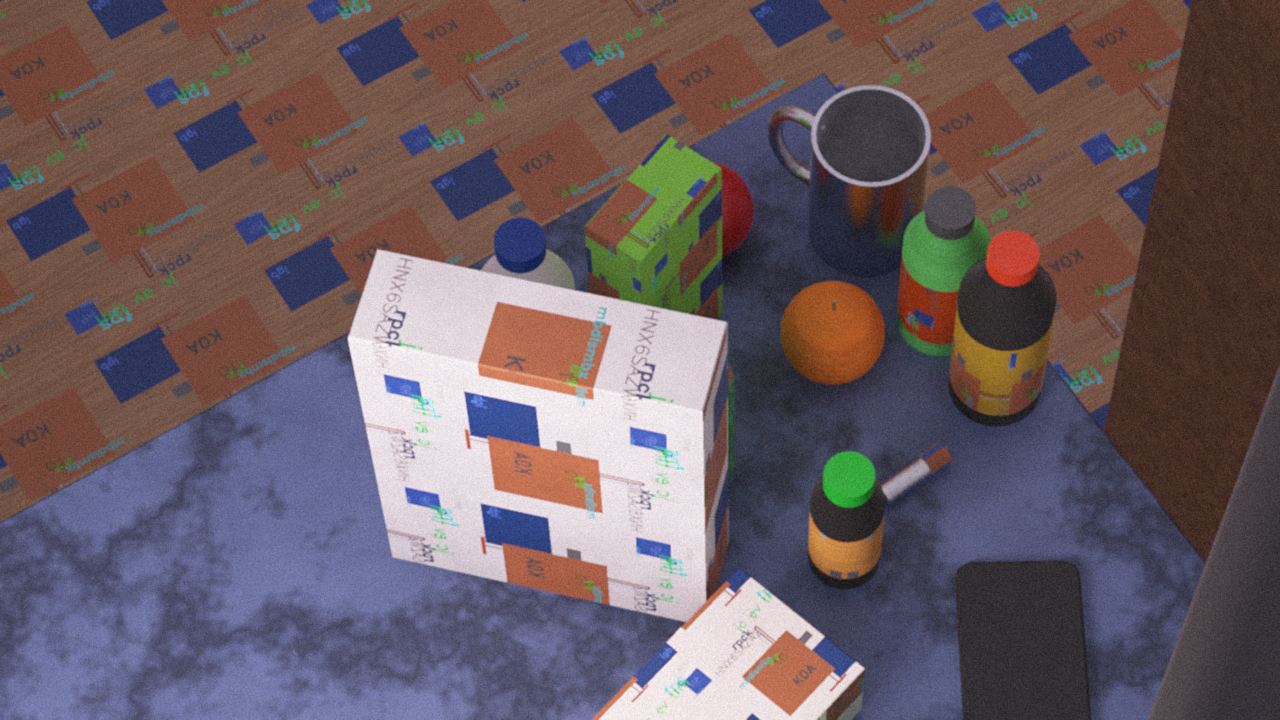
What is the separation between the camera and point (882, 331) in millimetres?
2143

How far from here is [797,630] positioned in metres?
2.024

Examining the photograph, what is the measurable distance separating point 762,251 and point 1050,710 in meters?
0.361

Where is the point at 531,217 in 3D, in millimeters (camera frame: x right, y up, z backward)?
(-104, 136, -3313)

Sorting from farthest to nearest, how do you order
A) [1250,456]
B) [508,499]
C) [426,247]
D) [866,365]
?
[426,247] → [866,365] → [508,499] → [1250,456]

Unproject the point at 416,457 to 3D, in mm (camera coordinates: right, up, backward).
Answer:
(-128, -56, -1987)

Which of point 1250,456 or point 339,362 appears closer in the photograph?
point 1250,456

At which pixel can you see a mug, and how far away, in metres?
(863, 152), 2.207 metres

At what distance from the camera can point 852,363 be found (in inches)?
83.88

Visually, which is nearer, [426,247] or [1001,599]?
[1001,599]

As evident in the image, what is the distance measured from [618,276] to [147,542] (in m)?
0.341

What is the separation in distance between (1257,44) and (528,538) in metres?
0.742

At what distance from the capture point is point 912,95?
132.63 inches

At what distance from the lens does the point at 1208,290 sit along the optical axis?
9.095 feet

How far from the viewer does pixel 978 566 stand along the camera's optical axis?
210.0 centimetres

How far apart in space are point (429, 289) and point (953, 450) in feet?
1.356

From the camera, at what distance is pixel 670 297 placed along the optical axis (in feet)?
6.872

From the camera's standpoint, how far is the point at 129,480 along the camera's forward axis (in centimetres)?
215.1
